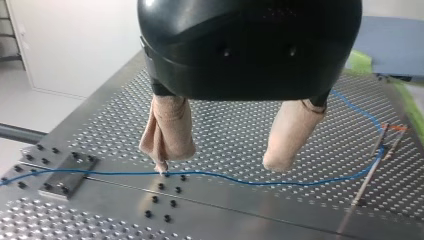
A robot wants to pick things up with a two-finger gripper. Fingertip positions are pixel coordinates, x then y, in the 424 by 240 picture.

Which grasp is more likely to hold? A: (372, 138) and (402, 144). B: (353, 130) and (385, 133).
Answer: A

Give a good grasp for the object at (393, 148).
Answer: [[371, 141], [404, 144]]

